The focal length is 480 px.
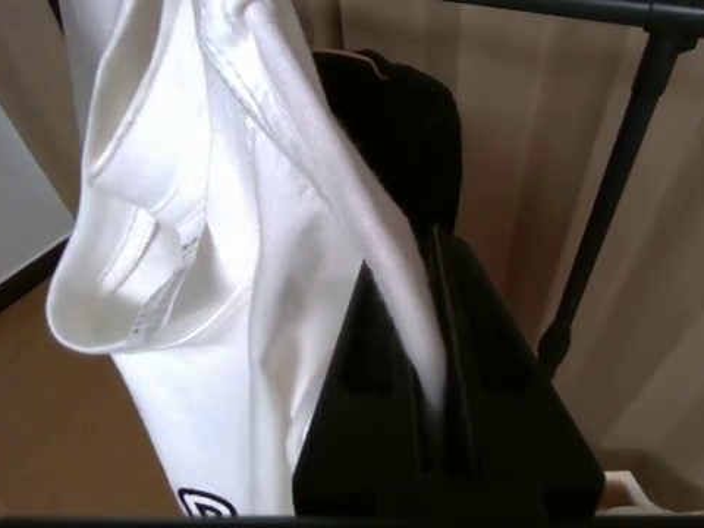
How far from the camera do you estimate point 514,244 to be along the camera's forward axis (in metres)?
0.92

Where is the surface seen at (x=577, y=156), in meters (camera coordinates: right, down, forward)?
(0.357, -0.171, 0.728)

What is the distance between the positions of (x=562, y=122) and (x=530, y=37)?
13.6 cm

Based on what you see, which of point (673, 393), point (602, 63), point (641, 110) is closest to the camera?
point (641, 110)

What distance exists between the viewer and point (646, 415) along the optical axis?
952 millimetres

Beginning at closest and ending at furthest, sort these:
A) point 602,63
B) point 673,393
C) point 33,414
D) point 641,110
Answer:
point 641,110, point 602,63, point 673,393, point 33,414

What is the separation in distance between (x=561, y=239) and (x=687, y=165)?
0.815ft

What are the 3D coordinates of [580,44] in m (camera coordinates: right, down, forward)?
(0.319, -0.307, 0.640)

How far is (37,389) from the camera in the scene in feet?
5.08

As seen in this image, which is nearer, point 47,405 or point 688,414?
point 688,414

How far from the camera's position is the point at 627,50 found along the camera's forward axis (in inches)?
23.68

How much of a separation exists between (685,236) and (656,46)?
0.43 meters

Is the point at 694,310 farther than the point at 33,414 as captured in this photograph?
No

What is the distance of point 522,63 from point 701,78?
0.24 metres

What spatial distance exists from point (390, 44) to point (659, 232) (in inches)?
20.85

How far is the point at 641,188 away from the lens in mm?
694

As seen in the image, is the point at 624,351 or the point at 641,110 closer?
the point at 641,110

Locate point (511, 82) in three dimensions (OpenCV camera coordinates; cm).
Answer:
(25.0, -28.3, 72.6)

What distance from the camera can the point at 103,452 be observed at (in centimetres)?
136.8

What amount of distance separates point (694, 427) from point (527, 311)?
0.39 m

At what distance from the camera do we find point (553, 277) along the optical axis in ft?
2.95

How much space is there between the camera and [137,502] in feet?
4.11

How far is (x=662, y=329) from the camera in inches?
31.75
